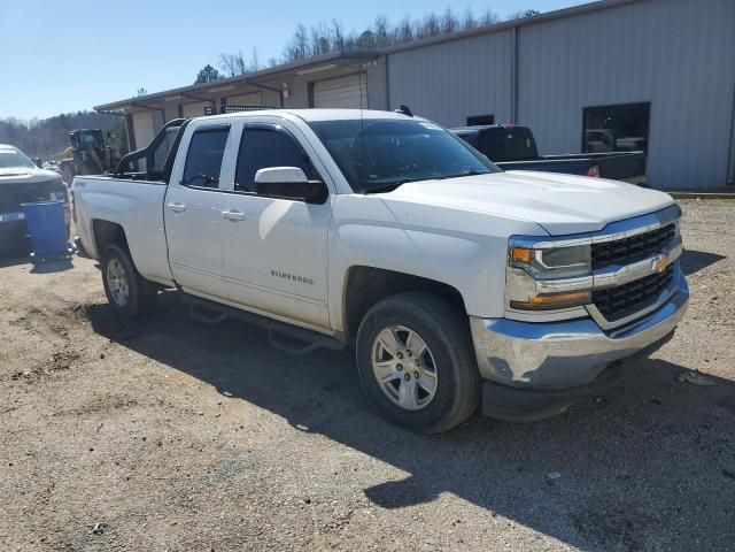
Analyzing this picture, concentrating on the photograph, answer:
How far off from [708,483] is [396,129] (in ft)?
10.4

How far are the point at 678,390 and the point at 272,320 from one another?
9.82 ft

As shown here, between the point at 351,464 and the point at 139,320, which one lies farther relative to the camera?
the point at 139,320

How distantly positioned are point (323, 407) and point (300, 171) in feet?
5.37

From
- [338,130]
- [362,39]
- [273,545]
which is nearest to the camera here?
[273,545]

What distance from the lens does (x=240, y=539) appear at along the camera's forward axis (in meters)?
2.92

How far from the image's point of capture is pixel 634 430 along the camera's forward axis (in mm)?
3791

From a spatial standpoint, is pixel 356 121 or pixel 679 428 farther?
pixel 356 121

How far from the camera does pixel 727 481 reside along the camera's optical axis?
323cm

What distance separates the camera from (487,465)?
11.5 ft

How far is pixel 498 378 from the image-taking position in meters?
3.35

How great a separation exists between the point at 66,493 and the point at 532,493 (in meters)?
2.52

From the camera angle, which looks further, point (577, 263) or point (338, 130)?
point (338, 130)

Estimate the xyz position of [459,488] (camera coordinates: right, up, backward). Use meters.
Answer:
(0.49, -1.13, -3.29)

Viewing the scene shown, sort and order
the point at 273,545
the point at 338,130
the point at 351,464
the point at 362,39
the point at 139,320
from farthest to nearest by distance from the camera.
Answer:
the point at 362,39
the point at 139,320
the point at 338,130
the point at 351,464
the point at 273,545

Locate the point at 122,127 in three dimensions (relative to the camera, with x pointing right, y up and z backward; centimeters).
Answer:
(-1950, 1183, -4903)

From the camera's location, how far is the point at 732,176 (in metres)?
15.0

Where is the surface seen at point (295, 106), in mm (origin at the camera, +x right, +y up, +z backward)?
(-2947, 6956, -25312)

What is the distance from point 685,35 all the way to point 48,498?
16.5m

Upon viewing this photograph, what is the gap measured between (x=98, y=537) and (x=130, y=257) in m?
3.87

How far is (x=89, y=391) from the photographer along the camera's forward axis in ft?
15.7

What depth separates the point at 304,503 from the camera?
10.5ft

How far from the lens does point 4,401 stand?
4.68 meters
